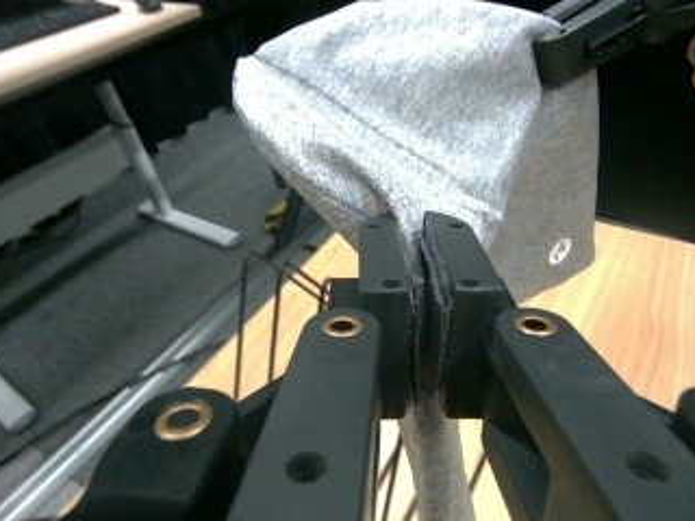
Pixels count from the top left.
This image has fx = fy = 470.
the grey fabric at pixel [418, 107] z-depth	16.2 cm
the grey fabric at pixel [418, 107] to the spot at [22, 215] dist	159.0 cm
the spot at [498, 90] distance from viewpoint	17.8 cm
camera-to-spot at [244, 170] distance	201.1 cm
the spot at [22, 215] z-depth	142.4 cm
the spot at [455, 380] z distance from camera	8.7 cm
